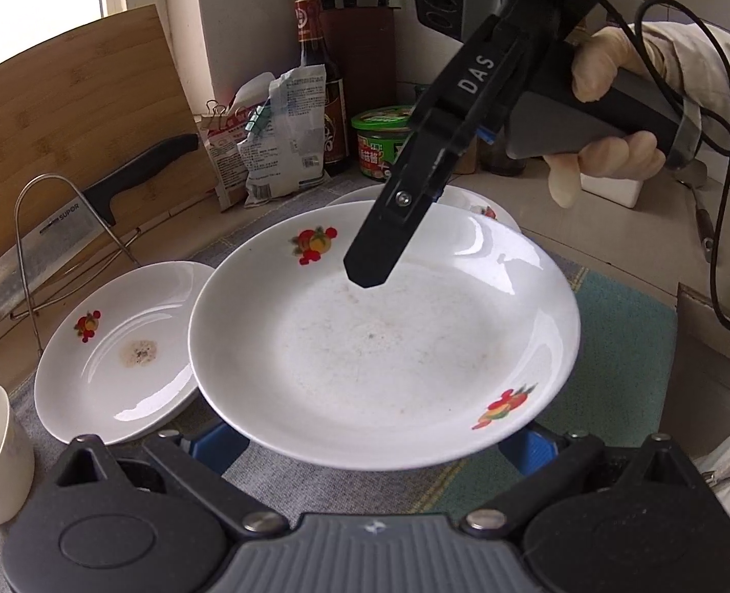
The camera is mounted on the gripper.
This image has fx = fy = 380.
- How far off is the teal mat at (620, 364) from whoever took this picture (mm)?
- 226 mm.
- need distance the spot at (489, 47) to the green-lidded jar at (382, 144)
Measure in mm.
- 346 mm.
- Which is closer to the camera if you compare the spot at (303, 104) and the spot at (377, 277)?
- The spot at (377, 277).
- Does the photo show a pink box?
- No.
